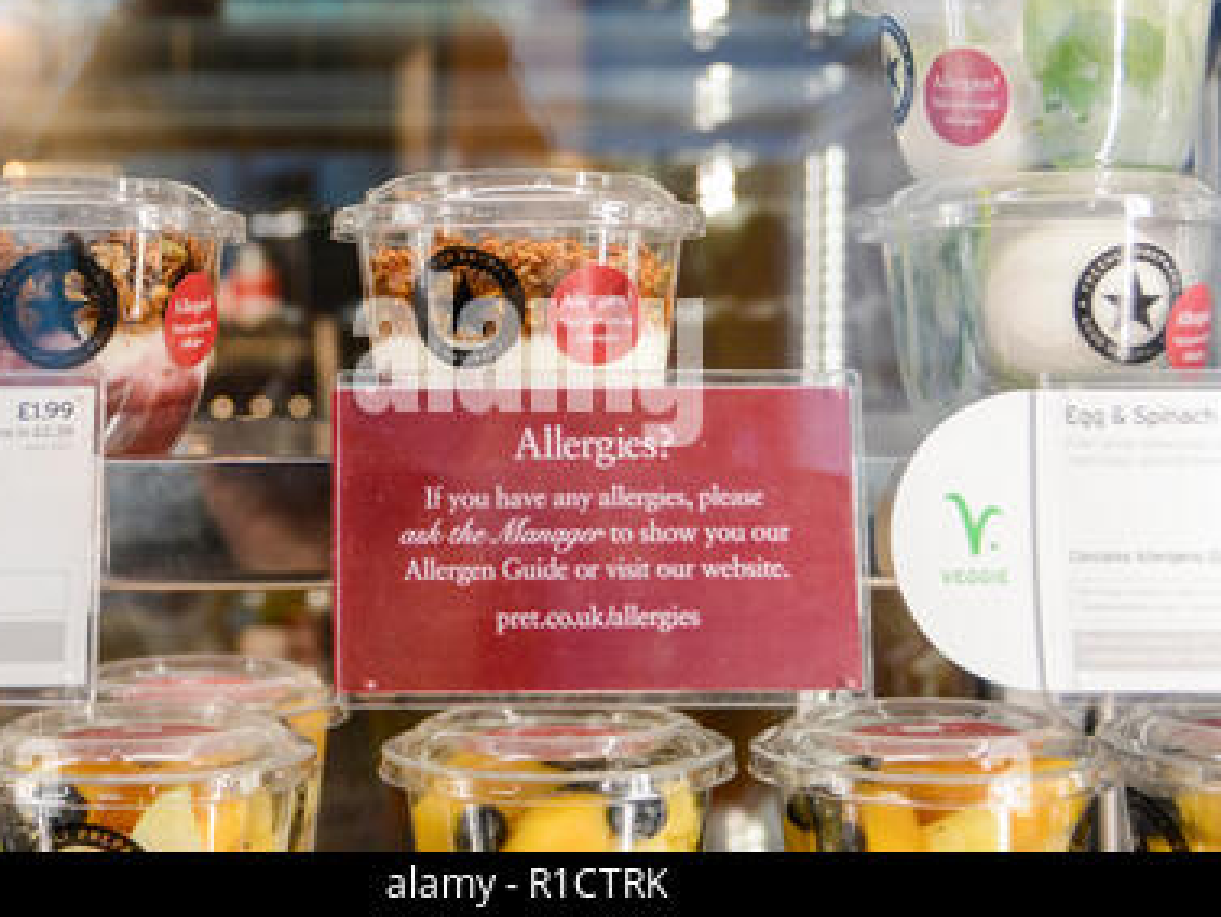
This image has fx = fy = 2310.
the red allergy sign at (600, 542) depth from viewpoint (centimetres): 57.1
